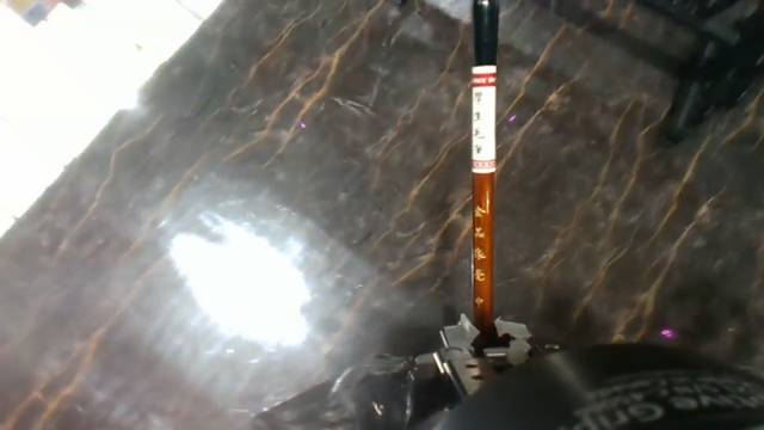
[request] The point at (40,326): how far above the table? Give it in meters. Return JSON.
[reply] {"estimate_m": 0.000}
